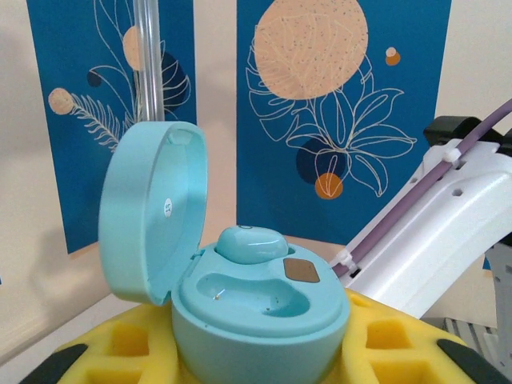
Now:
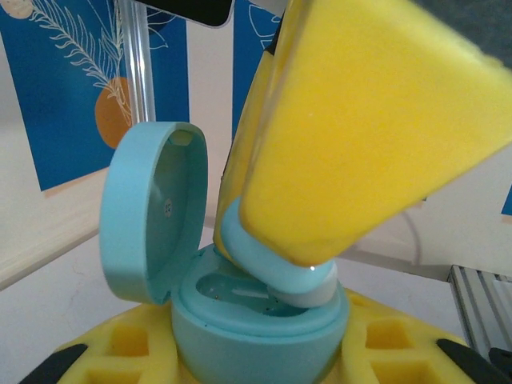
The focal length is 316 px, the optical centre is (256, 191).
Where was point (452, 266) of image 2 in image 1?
[445, 319]
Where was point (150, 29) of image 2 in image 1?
[166, 109]
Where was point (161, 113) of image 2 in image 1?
hidden
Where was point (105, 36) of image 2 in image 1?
[128, 118]
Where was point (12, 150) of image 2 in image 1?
[47, 220]
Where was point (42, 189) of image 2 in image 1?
[69, 252]
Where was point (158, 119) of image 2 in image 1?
hidden
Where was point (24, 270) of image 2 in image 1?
[48, 326]
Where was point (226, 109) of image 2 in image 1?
[230, 175]
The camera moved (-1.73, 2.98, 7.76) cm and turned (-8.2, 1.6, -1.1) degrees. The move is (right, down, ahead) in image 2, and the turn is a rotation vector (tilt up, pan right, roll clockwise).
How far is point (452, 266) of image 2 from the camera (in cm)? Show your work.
Same point in image 1: (445, 319)
Lens distortion: small
Corrected for the turn = (445, 319) rotated by (8.2, -1.6, 1.1) degrees = (423, 271)
Disparity in x = 423 − 452 = -29 px
Pixels from centre = 423 − 256 = 167 px
Depth = (focal length × move right − pixels from centre × move ahead) ÷ disparity = (316 × (-1.73) − 167 × 7.76) ÷ (-29) = (-546.68 − 1295.92) ÷ (-29) = -1842.6 ÷ (-29) = 63.5 cm
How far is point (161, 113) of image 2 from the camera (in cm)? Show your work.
Same point in image 1: hidden, so can't triangulate
Estimated depth ≈ 76.4 cm
